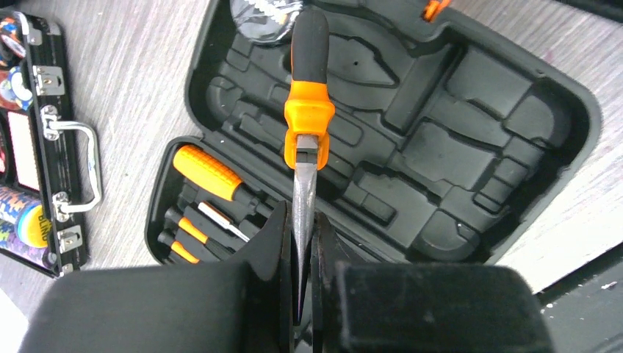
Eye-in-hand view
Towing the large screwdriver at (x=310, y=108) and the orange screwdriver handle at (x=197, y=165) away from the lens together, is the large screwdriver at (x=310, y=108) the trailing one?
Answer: Yes.
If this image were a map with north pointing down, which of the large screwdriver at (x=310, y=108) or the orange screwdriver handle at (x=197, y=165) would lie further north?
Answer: The orange screwdriver handle.
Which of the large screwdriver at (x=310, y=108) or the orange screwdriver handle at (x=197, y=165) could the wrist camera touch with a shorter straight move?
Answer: The large screwdriver.
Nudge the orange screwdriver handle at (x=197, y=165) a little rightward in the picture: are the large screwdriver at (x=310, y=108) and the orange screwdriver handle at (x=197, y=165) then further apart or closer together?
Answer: Closer together.
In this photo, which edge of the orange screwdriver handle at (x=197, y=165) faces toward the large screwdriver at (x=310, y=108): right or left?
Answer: Right.
